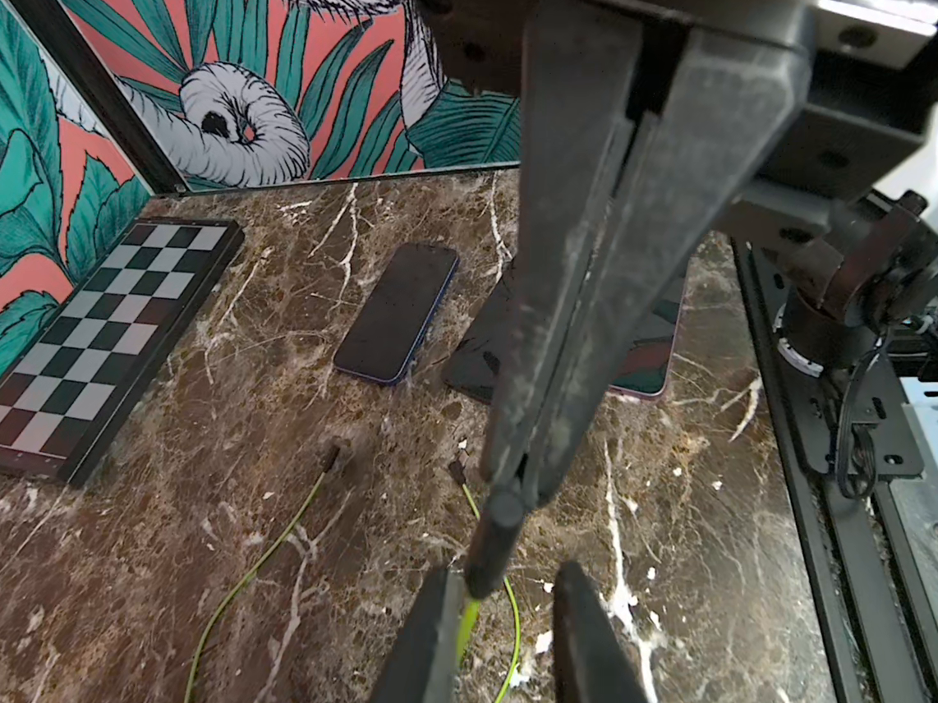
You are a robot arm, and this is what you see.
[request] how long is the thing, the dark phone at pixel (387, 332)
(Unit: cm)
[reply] 14.6 cm
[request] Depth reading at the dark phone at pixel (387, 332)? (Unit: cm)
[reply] 51.3 cm
